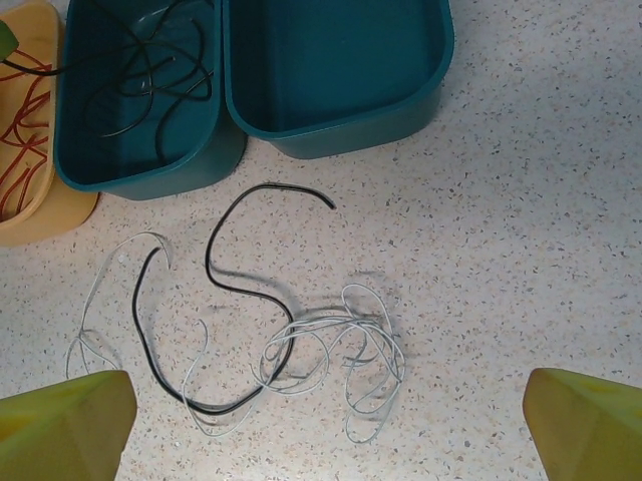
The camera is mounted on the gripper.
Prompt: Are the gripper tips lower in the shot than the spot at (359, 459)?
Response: No.

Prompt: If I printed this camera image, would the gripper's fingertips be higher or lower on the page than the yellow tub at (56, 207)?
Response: The gripper's fingertips are lower in the camera image.

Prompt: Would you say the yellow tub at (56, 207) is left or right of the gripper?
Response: The yellow tub at (56, 207)? left.

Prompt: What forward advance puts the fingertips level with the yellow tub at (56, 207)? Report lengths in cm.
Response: Approx. 25.9 centimetres.

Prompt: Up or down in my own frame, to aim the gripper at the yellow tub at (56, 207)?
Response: Move down.

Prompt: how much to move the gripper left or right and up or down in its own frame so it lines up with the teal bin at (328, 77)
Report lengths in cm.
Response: Move the gripper 0.2 centimetres right and 5.2 centimetres up.

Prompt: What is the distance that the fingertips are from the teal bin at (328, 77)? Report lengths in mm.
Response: roughly 307 millimetres

